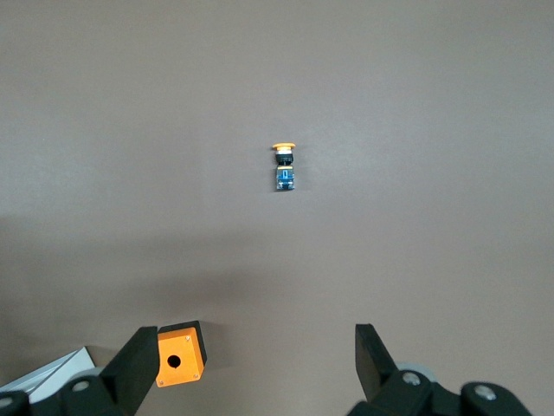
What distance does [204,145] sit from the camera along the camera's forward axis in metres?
0.582

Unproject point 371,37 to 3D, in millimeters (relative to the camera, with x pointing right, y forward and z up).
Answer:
(159, 570, 294)

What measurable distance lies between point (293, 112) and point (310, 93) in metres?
0.043

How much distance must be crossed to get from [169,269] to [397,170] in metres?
0.442

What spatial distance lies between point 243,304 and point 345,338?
197 mm

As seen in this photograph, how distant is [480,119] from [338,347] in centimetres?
48.1

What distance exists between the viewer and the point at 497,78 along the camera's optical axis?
57.8 centimetres

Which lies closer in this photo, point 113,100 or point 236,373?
point 113,100

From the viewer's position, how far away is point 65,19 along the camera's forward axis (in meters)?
0.563

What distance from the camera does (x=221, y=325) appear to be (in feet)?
1.989

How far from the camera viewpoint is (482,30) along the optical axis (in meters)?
0.571

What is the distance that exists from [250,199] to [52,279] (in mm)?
385

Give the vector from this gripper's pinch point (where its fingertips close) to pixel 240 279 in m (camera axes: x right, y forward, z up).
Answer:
(-0.059, 0.437, -0.066)

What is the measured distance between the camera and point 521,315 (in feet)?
2.002

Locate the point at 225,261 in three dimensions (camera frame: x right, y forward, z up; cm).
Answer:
(-9.5, 59.8, -9.2)

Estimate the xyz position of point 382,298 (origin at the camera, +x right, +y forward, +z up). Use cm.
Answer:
(18.7, 60.6, -16.2)

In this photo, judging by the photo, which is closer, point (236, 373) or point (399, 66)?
point (399, 66)

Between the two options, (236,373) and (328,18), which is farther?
(236,373)

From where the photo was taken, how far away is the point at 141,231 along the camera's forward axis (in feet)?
1.943

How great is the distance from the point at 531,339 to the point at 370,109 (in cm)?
51.7

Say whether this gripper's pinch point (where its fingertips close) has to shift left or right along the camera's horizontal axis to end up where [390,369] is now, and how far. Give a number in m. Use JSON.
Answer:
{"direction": "right", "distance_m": 0.049}

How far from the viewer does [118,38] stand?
56.6cm

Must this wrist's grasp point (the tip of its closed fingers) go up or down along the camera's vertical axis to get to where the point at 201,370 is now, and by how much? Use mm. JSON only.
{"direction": "down", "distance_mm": 210}

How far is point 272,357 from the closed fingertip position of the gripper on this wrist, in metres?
0.496

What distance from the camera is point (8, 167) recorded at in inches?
22.86
